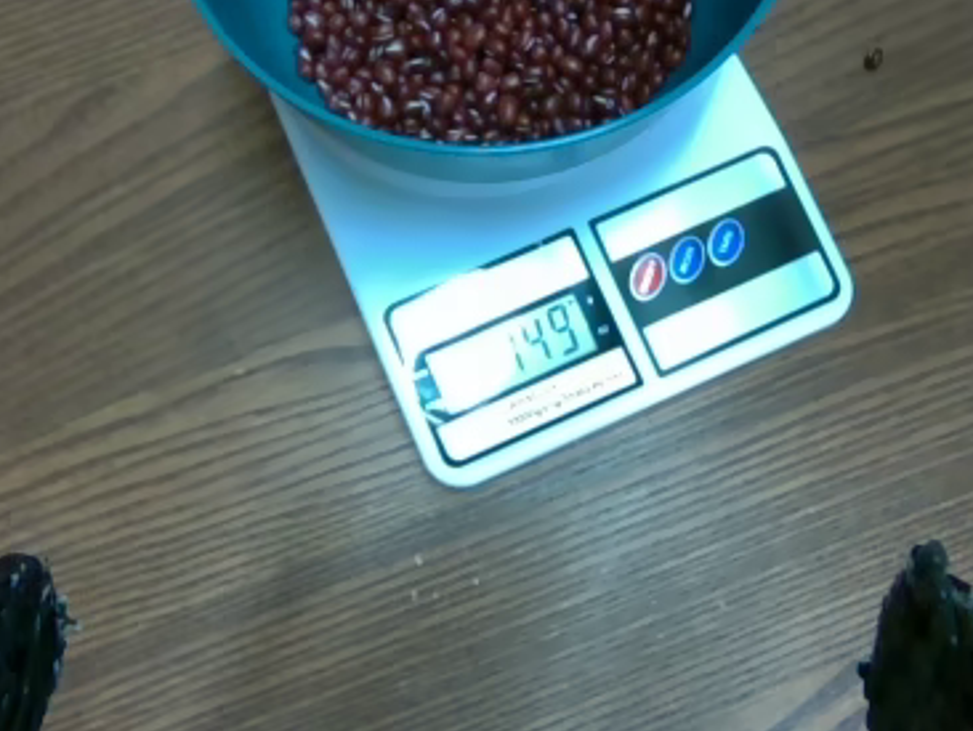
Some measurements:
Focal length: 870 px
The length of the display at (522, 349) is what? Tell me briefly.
Roughly 5.1 centimetres.

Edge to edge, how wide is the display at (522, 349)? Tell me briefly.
Somewhere near 2.1 centimetres.

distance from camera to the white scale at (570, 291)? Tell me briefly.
It's 28.1 centimetres away.

